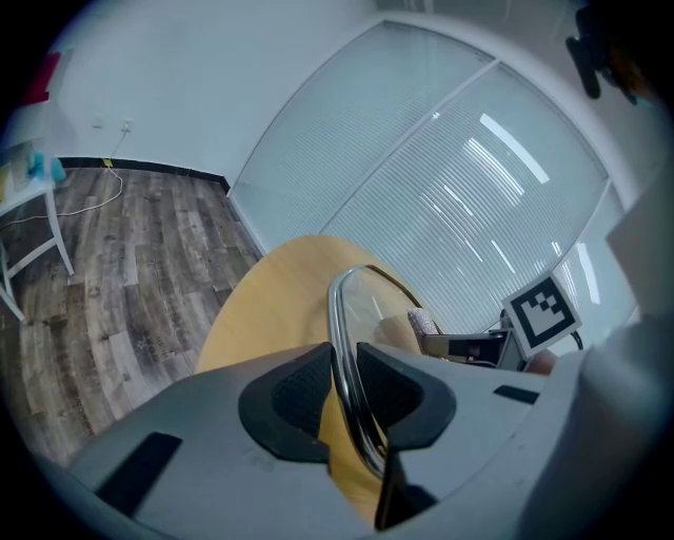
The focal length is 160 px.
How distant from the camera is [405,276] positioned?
0.815m

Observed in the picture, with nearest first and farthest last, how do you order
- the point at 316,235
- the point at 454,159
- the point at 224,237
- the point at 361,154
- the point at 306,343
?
the point at 306,343
the point at 316,235
the point at 454,159
the point at 361,154
the point at 224,237

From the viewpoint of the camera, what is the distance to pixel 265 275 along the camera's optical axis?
168mm

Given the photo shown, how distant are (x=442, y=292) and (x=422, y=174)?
0.630 metres

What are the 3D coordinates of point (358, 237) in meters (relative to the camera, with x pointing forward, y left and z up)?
(0.891, -0.104, 0.176)

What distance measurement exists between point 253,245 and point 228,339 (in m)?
1.280

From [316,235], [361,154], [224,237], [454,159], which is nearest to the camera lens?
[316,235]

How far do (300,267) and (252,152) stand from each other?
5.251 feet

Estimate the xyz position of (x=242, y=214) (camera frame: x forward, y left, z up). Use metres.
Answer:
(1.267, 0.886, 0.491)

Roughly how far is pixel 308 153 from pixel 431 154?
777mm

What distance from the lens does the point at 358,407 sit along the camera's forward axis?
79 millimetres

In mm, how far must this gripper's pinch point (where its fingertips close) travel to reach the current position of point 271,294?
97

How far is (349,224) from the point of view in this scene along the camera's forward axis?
902 mm

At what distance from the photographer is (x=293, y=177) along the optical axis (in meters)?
1.009

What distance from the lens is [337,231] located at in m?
0.936

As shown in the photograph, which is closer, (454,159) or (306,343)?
(306,343)

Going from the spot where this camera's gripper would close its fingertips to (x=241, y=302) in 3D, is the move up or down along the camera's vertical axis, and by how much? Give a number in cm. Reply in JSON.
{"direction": "up", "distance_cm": 2.4}

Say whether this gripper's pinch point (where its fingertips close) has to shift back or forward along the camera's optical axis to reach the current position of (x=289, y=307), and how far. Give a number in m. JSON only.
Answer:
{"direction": "forward", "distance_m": 0.054}

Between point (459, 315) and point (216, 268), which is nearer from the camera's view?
point (459, 315)

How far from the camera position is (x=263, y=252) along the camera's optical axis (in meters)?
1.177

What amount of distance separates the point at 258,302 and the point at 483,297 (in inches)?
38.94

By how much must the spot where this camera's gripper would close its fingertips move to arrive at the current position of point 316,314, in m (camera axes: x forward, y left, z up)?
(0.076, 0.037, -0.002)

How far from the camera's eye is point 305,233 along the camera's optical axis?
40.26 inches

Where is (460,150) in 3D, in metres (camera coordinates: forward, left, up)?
(0.598, -0.633, 0.624)

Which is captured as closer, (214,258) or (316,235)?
(316,235)

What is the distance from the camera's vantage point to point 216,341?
0.091m

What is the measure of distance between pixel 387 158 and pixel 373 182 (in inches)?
6.35
